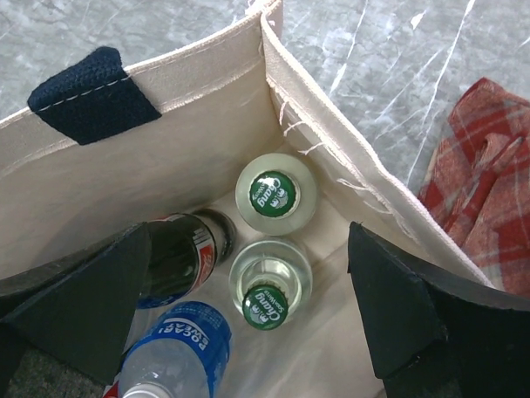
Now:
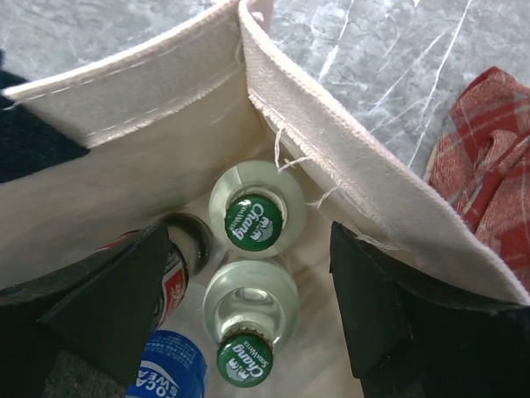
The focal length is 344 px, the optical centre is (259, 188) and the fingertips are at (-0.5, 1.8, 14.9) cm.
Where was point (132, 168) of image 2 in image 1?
[181, 141]
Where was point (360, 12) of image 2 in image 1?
[365, 35]
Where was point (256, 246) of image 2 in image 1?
[275, 212]
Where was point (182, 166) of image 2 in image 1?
[216, 147]
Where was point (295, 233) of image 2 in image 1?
[308, 213]
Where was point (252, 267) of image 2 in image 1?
[271, 243]
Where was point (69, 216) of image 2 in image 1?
[125, 193]
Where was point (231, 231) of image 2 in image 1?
[255, 200]
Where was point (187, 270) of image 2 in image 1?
[216, 249]
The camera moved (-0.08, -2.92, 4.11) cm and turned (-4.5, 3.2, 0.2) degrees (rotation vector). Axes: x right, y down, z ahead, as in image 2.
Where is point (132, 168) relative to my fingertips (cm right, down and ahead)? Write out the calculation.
Match in image 1: (181, 141)
Lens distortion: small
Without the rotation = (181, 141) rotated by (4.5, -3.2, -0.2) degrees = (159, 113)
Disparity in y = 113 - 168 = -55 px
Pixels from centre = 113 - 188 = -75 px
Depth = (focal length * move down - pixels from centre * move ahead) / disparity = (344 * (-2.92) - (-75) * 4.11) / (-55) = (-1004.48 - (-308.25)) / (-55) = -696.23 / (-55) = 12.7 cm
Right of the camera = (x - centre x) * depth / focal length = (132 - 259) * 12.7 / 344 = -4.7 cm
Down from the camera = (y - centre y) * depth / focal length = (168 - 188) * 12.7 / 344 = -0.7 cm
Offset = (right, down, depth) - fingertips = (-4.7, -0.7, 12.7) - (-0.5, 1.8, 14.9) = (-4.2, -2.5, -2.2) cm
Is that point where the fingertips would close? no
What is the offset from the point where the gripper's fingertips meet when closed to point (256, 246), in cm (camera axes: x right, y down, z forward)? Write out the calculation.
Match in image 1: (275, 212)
Lens distortion: small
Without the rotation = (275, 212) rotated by (4.5, -3.2, -0.2) degrees = (256, 185)
Disparity in y = 185 - 246 = -61 px
Pixels from centre = 185 - 188 = -3 px
Depth = (focal length * move down - pixels from centre * move ahead) / disparity = (344 * (-2.92) - (-3) * 4.11) / (-61) = (-1004.48 - (-12.33)) / (-61) = -992.15 / (-61) = 16.3 cm
Right of the camera = (x - centre x) * depth / focal length = (256 - 259) * 16.3 / 344 = -0.1 cm
Down from the camera = (y - centre y) * depth / focal length = (246 - 188) * 16.3 / 344 = 2.7 cm
Offset = (right, down, depth) - fingertips = (-0.1, 2.7, 16.3) - (-0.5, 1.8, 14.9) = (0.4, 0.9, 1.4) cm
Is that point where the fingertips would close? maybe
